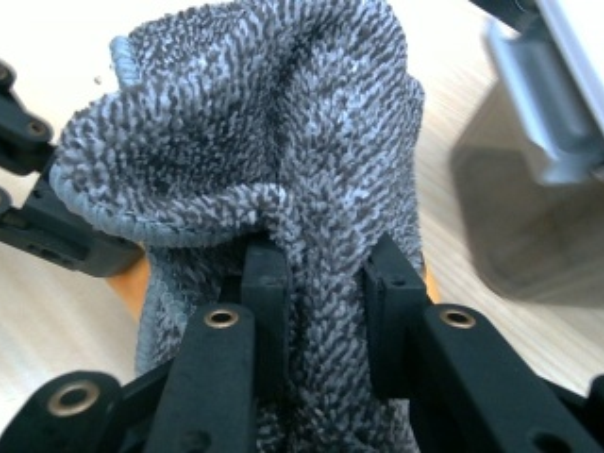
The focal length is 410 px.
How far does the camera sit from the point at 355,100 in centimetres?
8.8

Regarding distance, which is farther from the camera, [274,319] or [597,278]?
[597,278]

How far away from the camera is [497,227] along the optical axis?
24.8 centimetres

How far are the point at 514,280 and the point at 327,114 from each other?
0.201m

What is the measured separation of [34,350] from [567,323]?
0.301 meters

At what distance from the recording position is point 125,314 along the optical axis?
8.10 inches

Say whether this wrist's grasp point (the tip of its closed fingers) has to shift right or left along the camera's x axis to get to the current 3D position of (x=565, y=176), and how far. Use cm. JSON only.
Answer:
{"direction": "right", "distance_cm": 10.3}

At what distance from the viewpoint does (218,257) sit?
0.092m

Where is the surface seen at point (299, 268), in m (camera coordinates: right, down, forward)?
(-0.001, 0.009, 0.086)

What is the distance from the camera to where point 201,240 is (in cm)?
8.4

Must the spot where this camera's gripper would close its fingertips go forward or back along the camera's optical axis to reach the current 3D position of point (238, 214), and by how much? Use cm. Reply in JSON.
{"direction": "back", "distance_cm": 2.9}

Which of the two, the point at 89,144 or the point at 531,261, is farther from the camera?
the point at 531,261

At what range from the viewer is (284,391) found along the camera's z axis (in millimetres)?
80

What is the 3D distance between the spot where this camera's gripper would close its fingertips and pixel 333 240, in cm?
2.8

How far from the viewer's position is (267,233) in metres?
0.089

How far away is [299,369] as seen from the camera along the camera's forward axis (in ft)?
0.270

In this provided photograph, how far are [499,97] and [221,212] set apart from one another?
22.6 centimetres

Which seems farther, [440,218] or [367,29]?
[440,218]

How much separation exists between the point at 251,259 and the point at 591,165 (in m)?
0.152

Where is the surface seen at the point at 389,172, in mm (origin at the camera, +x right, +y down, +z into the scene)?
(19, -12, 91)

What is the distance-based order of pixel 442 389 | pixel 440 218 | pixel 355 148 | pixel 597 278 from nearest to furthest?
pixel 442 389 → pixel 355 148 → pixel 597 278 → pixel 440 218

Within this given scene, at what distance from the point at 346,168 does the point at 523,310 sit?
223 mm

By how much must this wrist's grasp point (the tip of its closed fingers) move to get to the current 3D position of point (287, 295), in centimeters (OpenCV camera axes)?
(-0.5, 0.7, -3.3)

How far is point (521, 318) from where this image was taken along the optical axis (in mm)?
256

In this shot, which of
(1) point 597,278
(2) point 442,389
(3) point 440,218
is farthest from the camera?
(3) point 440,218

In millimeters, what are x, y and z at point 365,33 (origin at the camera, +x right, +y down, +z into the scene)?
(14, -42, 90)
